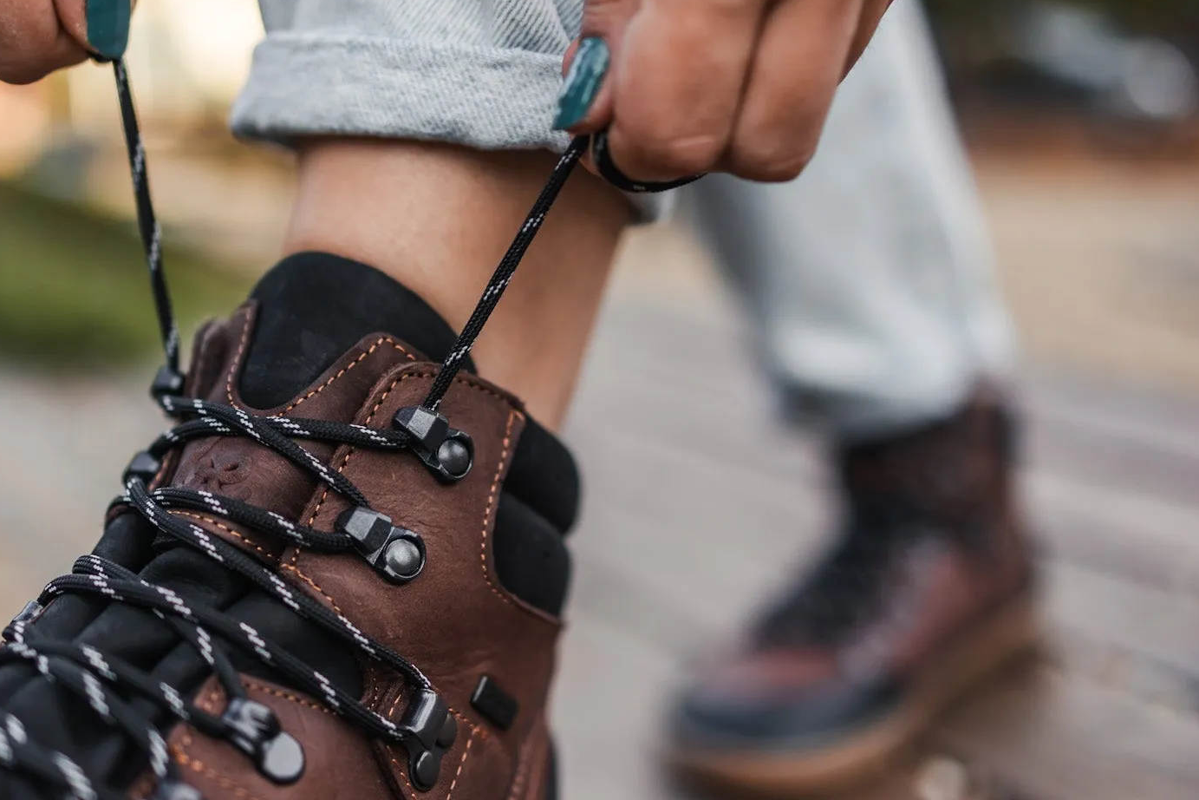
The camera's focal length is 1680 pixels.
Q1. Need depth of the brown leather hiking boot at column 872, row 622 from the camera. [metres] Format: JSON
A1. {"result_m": 0.735}

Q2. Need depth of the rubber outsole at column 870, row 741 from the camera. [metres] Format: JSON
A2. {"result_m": 0.697}

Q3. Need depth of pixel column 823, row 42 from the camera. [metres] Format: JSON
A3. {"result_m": 0.408}

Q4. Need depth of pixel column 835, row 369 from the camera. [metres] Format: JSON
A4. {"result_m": 0.753}

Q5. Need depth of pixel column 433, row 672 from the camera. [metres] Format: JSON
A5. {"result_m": 0.470}

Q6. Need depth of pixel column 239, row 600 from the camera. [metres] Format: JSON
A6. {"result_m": 0.454}

